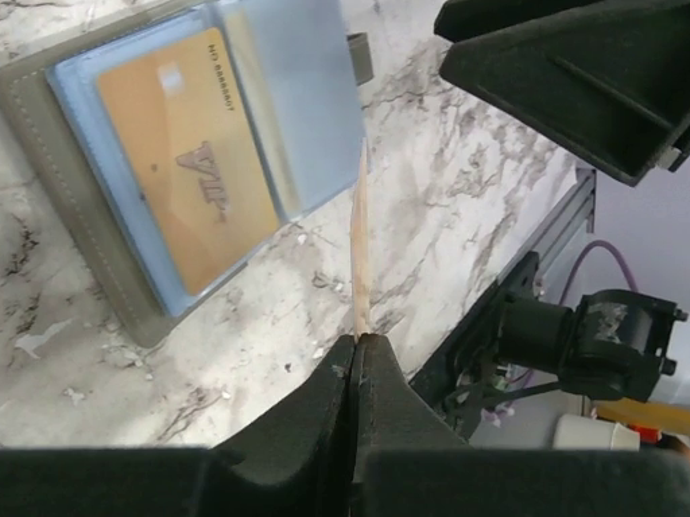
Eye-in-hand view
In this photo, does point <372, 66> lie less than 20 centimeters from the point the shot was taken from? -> no
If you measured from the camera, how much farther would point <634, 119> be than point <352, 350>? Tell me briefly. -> Point <634, 119> is farther by 7.1 centimeters.
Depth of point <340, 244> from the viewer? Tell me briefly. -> Maybe 32.0 centimeters.
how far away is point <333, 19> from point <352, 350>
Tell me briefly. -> The distance is about 18.1 centimeters.
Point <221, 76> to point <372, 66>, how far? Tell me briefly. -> I get 12.2 centimeters.
